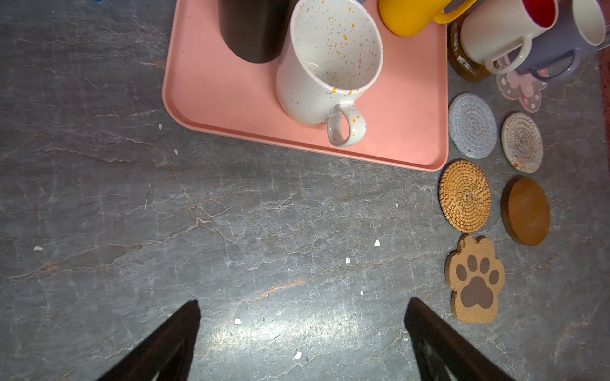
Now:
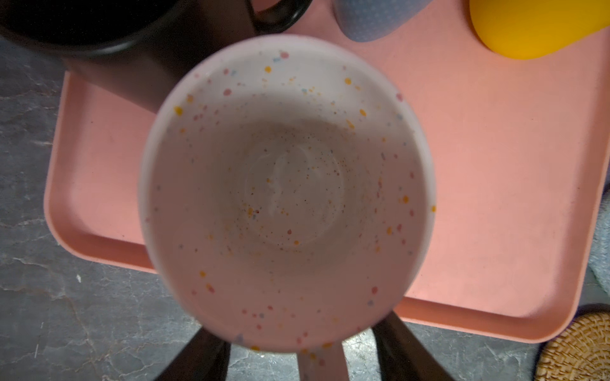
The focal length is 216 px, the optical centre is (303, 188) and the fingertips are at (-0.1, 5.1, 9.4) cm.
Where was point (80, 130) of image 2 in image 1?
[178, 54]
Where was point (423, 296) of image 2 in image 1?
[381, 155]
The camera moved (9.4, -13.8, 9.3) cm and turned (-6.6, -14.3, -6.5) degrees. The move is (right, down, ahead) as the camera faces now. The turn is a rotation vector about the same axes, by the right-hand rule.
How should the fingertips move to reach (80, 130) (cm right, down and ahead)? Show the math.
In image 1: (178, 54)
Lens distortion: small
With the camera's turn undone = (178, 54) rotated by (6.6, 14.3, 6.5) degrees = (251, 22)
Parallax in x = 251 - 80 = 171 px
Pixels from centre = 251 - 303 = -52 px
Depth = (focal length * move right - pixels from centre * move ahead) / parallax = (216 * 9.4 - (-52) * 9.3) / 171 = (2030.4 - (-483.6)) / 171 = 2514 / 171 = 14.7 cm
Right of the camera ≈ -15.2 cm
Down from the camera ≈ -3.7 cm
Offset = (right, down, depth) - fingertips = (-15.2, -3.7, 14.7) - (-0.1, 5.1, 9.4) = (-15.1, -8.8, 5.3) cm
Between the fingers? no
